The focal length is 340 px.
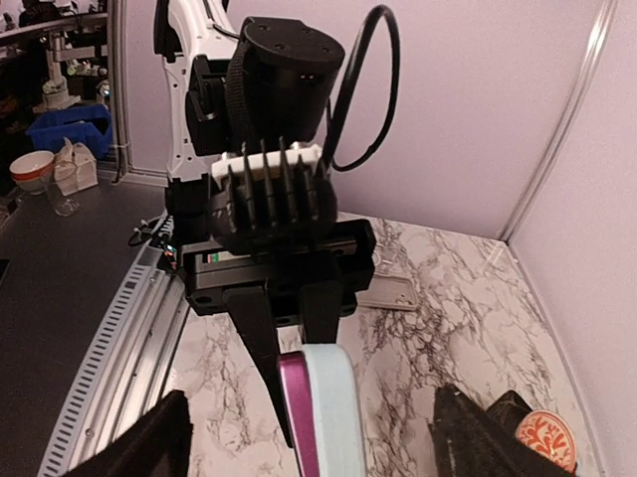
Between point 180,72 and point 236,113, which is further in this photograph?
point 180,72

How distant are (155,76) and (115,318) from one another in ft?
1.673

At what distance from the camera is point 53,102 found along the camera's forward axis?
0.961 metres

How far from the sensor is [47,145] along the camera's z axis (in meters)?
0.688

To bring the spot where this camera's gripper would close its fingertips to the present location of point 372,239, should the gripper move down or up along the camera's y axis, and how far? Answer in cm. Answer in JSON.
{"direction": "up", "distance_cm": 5.0}

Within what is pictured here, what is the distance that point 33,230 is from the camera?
0.554 m

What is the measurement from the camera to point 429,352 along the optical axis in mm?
516

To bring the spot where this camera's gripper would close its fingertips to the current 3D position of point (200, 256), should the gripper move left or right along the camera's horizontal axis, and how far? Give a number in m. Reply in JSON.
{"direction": "left", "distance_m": 0.055}

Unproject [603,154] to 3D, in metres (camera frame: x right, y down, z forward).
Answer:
(0.620, -0.173, 0.525)

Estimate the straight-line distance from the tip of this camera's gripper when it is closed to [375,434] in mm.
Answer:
378

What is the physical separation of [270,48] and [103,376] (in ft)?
1.482

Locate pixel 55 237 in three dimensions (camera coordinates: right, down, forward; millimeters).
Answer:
(-510, 1, 556)

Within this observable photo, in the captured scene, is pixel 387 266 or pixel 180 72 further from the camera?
pixel 387 266

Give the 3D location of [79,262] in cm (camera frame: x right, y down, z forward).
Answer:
(-41.8, 4.8, 52.4)

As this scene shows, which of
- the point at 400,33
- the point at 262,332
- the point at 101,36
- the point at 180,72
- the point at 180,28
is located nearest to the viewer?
the point at 262,332

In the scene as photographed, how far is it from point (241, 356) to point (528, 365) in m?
0.507

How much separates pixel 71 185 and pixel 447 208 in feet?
3.015

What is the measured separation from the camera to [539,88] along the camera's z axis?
0.623 metres

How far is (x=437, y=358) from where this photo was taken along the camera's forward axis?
50.9cm

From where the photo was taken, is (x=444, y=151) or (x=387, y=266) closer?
(x=387, y=266)

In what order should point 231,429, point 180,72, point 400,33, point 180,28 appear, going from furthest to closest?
point 400,33 → point 180,72 → point 231,429 → point 180,28

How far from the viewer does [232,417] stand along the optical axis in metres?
0.384

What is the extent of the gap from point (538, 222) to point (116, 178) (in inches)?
41.32

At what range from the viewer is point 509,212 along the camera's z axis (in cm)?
83.3

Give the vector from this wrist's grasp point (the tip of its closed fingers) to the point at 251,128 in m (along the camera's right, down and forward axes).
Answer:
(-0.034, -0.111, 0.087)

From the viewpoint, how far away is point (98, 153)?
786 mm

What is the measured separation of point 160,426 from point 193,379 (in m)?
0.376
